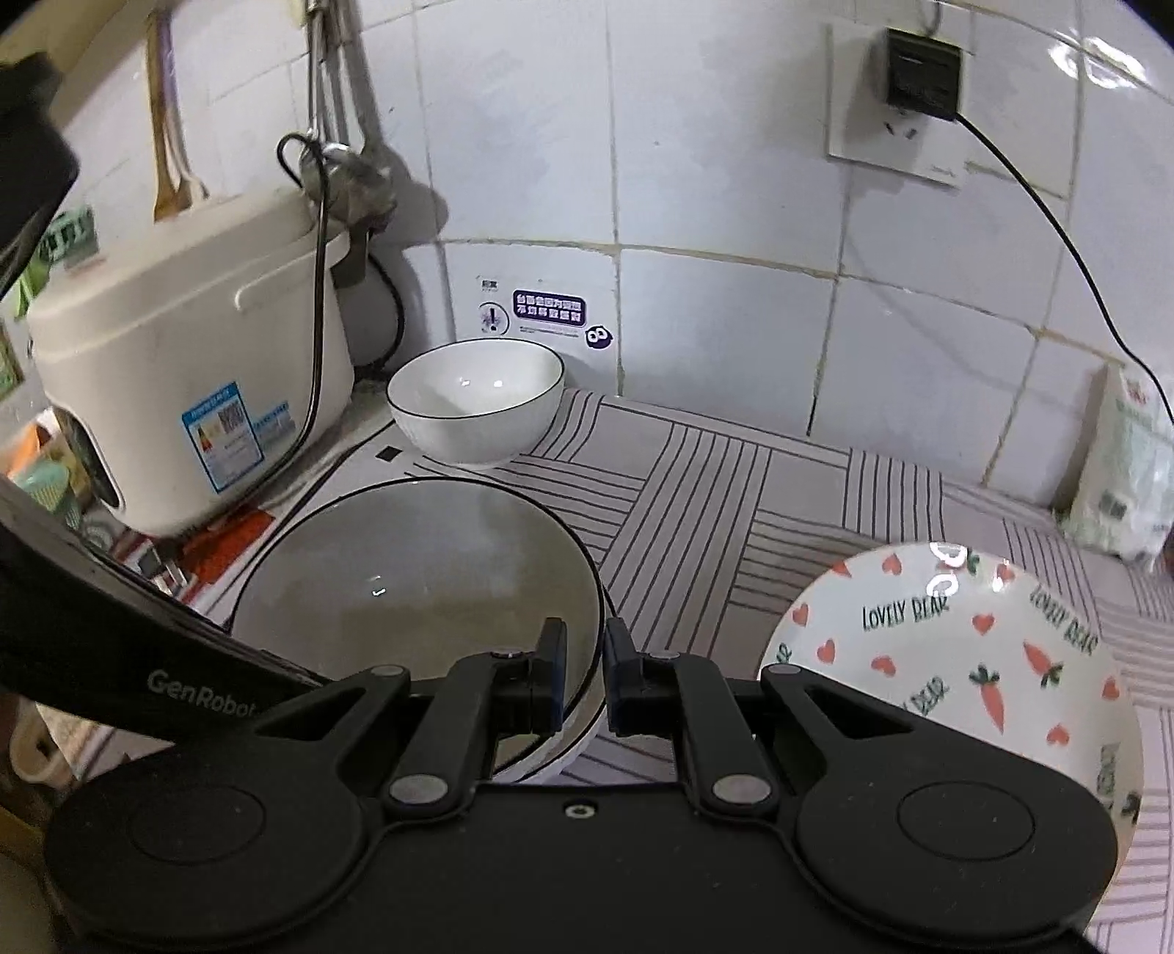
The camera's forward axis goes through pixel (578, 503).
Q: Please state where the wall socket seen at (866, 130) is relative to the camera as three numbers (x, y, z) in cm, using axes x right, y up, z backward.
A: (16.5, 21.7, -22.7)
